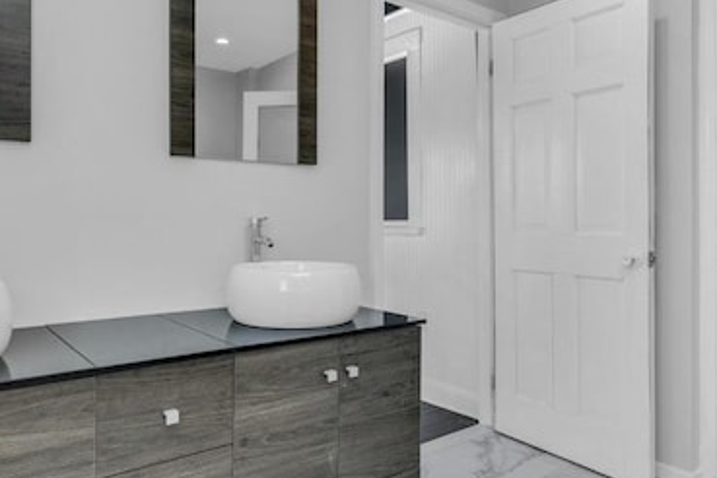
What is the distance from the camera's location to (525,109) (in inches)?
116

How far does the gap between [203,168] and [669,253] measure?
2.01m

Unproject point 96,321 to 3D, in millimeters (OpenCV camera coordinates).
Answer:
(-797, 248, 1779)

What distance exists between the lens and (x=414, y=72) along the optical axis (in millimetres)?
3581

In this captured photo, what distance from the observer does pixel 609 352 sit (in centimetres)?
265

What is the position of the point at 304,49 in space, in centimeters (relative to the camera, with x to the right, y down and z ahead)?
(-21, -74, 226)

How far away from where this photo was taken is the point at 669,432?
263 centimetres

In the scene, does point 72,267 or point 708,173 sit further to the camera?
point 708,173

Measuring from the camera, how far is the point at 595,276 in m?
2.68

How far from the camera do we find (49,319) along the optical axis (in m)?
1.71

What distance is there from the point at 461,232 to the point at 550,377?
3.00ft

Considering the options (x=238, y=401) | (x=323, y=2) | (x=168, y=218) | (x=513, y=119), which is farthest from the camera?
(x=513, y=119)

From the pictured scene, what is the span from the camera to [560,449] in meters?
2.84

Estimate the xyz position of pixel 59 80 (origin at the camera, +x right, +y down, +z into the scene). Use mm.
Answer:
(-887, -470, 1712)

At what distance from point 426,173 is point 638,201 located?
1319 millimetres

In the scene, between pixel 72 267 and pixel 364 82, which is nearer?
pixel 72 267

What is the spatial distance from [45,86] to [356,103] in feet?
3.90

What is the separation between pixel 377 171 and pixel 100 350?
142 centimetres

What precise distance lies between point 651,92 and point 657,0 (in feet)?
1.46

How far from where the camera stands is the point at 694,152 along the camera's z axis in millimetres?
2539

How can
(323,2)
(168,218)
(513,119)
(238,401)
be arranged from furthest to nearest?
(513,119)
(323,2)
(168,218)
(238,401)

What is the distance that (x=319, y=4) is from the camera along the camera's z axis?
231cm

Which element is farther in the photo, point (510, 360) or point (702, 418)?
point (510, 360)
